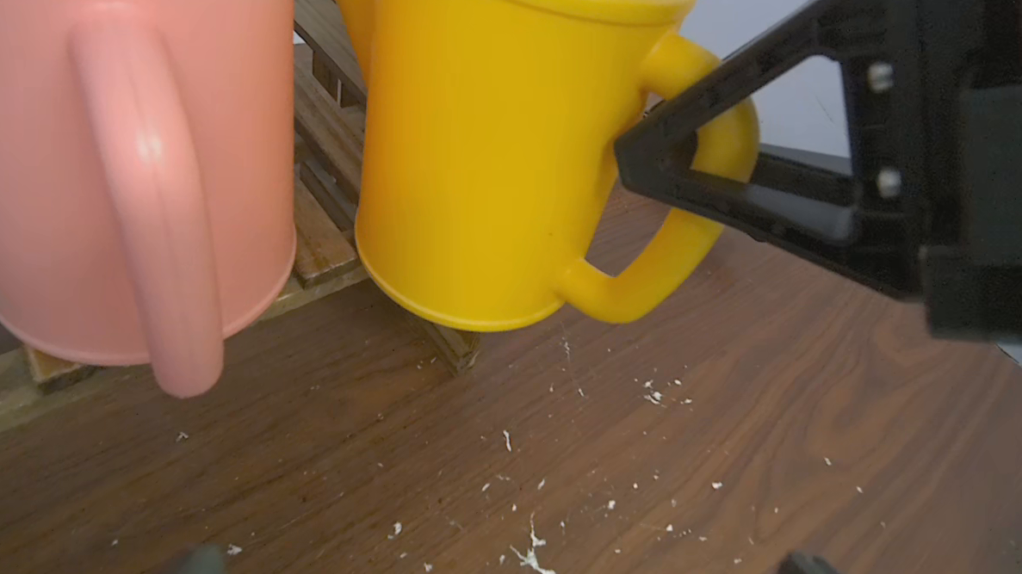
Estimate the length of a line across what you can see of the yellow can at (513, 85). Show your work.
Physical span ≈ 10.6 cm
Opposite edges: (367, 109), (710, 53)
Span in the image = √((710 - 367)² + (109 - 53)²) = 348 px
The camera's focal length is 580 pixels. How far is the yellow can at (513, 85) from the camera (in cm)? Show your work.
Distance = focal length · physical span / span in the image = 580 · 10.6 / 348 = 17.7 cm
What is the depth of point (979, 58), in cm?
9.9
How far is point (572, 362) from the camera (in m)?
0.437
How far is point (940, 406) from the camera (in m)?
0.496
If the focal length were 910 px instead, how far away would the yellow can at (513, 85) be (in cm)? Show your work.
Distance = focal length · physical span / span in the image = 910 · 10.6 / 348 = 27.7 cm
